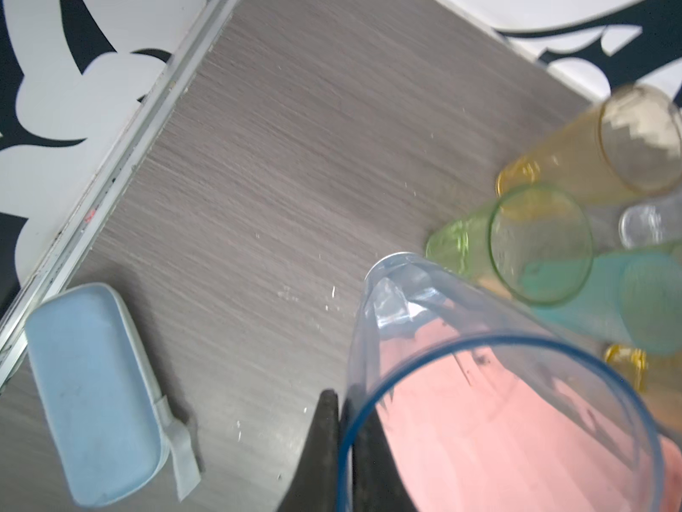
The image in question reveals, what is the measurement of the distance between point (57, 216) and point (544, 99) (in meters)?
0.622

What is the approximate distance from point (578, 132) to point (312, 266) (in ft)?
0.890

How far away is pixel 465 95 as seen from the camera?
0.360 meters

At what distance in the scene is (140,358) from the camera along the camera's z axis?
273mm

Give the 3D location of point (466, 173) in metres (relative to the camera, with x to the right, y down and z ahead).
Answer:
(0.157, -0.098, 0.352)

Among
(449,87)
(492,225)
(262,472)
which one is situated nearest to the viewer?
(492,225)

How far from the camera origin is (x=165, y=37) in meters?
0.345

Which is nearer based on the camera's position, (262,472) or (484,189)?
(262,472)

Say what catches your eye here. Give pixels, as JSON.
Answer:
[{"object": "blue glass", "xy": [433, 327]}, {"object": "green glass", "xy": [538, 248]}]

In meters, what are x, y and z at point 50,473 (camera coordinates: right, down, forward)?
(-0.276, 0.192, 0.282)

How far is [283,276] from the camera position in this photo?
318 mm

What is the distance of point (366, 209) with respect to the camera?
0.334 meters

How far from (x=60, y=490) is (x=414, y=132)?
50.4 centimetres

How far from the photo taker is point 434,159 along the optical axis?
348mm

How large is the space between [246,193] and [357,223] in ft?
0.428

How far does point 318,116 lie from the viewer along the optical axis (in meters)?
0.334

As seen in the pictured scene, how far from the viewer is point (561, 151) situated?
25.4 centimetres

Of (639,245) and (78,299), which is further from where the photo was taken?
(639,245)
